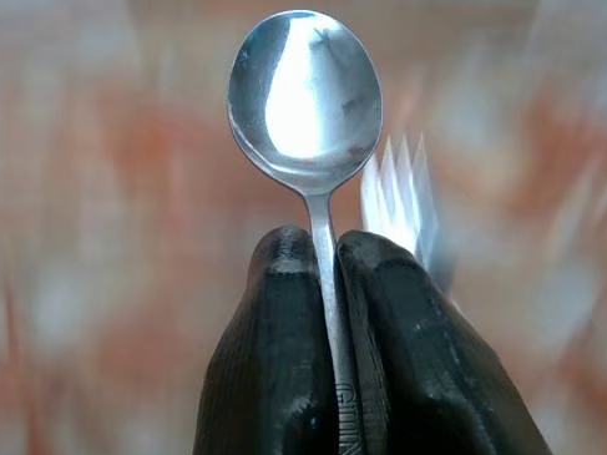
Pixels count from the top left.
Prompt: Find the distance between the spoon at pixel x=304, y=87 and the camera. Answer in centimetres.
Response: 9.1 cm

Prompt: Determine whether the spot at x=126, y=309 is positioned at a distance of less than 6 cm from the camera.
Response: no

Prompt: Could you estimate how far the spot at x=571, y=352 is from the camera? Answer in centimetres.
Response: 12.3 cm

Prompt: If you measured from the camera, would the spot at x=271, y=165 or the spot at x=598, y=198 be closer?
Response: the spot at x=271, y=165

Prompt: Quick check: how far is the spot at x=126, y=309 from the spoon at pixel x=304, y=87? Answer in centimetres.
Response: 7.7 cm

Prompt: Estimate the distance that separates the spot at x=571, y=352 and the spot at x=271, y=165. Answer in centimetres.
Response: 8.8 cm

